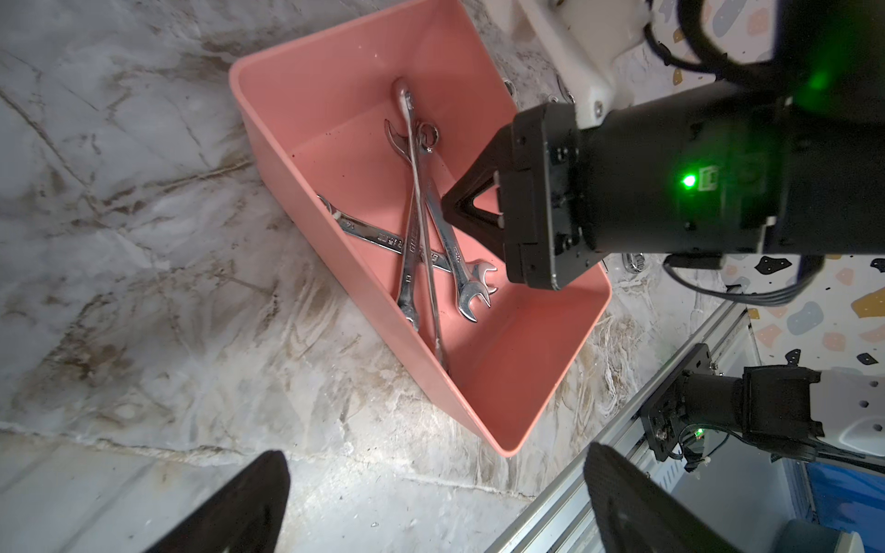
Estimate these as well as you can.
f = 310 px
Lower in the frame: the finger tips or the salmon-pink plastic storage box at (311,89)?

the finger tips

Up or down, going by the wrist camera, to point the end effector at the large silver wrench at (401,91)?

up

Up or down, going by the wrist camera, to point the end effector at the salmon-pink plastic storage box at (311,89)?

up

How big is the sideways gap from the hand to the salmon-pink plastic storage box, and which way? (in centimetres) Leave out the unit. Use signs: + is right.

-7.1

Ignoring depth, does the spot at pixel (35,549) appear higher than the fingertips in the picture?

no

